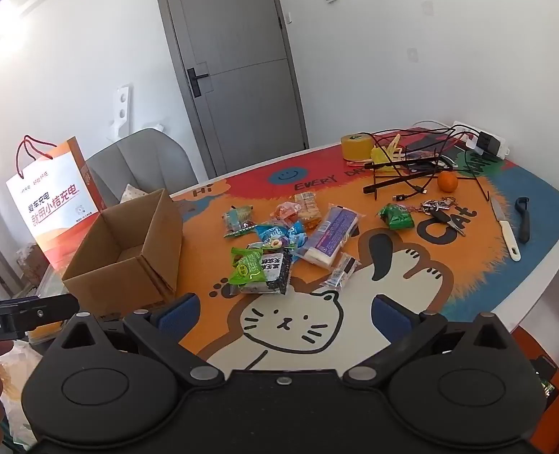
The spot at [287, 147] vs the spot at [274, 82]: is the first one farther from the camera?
Yes

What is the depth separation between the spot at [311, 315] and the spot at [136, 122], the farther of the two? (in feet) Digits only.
4.7

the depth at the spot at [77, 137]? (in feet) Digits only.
5.2

